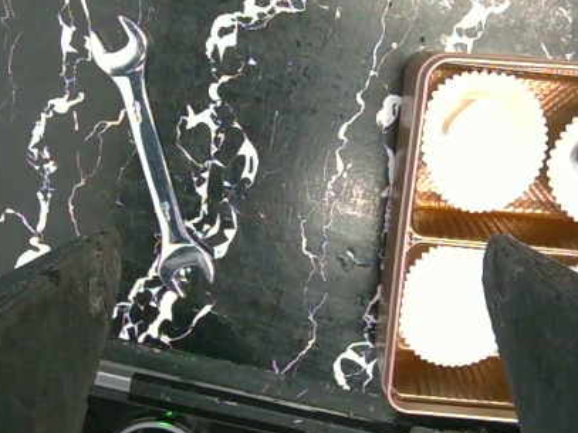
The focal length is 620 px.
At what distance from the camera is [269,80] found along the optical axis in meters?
0.358

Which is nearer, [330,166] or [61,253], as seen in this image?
[61,253]

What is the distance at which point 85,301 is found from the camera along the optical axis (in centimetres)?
13.1

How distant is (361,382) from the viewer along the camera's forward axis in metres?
0.414

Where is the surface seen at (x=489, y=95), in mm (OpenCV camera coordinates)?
(108, -65, 322)

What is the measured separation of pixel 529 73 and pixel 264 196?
0.549ft

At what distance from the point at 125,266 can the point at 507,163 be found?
0.790 ft

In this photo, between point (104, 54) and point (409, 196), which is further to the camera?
point (104, 54)

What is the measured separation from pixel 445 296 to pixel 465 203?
5.6 centimetres

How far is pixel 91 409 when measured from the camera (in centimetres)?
42.5

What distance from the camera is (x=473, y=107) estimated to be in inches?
12.73

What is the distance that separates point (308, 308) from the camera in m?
0.400

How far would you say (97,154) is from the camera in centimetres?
37.7

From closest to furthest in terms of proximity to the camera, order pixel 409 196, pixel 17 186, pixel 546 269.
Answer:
pixel 546 269 < pixel 409 196 < pixel 17 186

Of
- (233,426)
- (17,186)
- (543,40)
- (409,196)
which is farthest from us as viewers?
(233,426)

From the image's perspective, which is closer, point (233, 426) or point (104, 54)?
point (104, 54)

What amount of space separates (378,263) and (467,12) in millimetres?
160

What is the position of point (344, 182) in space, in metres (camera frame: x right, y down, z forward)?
(0.034, -0.021, 0.374)

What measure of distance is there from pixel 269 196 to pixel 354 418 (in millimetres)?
166

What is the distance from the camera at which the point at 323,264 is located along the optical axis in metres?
0.390

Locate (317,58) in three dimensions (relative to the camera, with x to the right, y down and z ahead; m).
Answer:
(0.017, -0.092, 0.353)

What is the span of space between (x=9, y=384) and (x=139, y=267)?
30.3 centimetres

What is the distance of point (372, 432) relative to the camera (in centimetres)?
42.8
